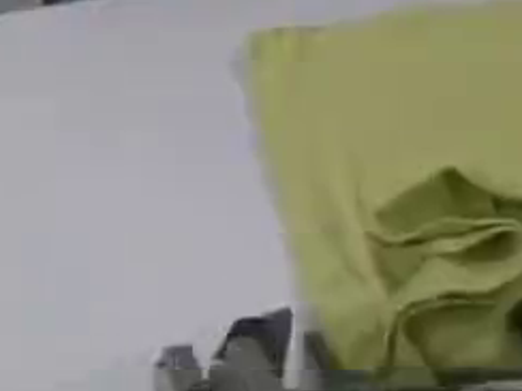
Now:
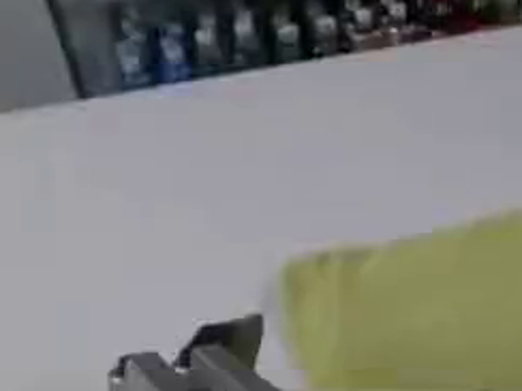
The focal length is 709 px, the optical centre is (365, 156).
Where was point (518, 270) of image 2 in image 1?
[478, 143]
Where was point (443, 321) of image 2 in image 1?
[399, 189]
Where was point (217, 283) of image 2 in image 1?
[171, 163]
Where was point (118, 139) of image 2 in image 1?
[80, 43]
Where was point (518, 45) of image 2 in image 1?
out of view
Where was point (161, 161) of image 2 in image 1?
[122, 60]
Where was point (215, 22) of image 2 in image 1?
out of view
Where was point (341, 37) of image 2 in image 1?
out of view
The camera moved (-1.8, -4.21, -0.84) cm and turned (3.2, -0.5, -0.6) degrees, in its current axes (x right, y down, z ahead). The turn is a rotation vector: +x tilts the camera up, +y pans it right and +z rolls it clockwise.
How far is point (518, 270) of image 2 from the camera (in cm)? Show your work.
Same point in image 1: (478, 143)
Lens distortion: small
Corrected for the turn = (478, 143) rotated by (-3.2, 0.5, 0.6) degrees = (484, 184)
Parallax in y = 184 − 270 = -86 px
Pixels from centre = 184 − 156 = 28 px
Depth = (focal length × move down − pixels from centre × move ahead) ÷ parallax = (709 × (-4.21) − 28 × (-0.84)) ÷ (-86) = (-2984.89 − (-23.52)) ÷ (-86) = -2961.37 ÷ (-86) = 34.4 cm
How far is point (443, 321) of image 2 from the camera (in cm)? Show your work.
Same point in image 1: (399, 189)
Lens distortion: small
Corrected for the turn = (399, 189) rotated by (-3.2, 0.5, 0.6) degrees = (405, 229)
Parallax in y = 229 − 321 = -92 px
Pixels from centre = 229 − 156 = 73 px
Depth = (focal length × move down − pixels from centre × move ahead) ÷ parallax = (709 × (-4.21) − 73 × (-0.84)) ÷ (-92) = (-2984.89 − (-61.32)) ÷ (-92) = -2923.57 ÷ (-92) = 31.8 cm
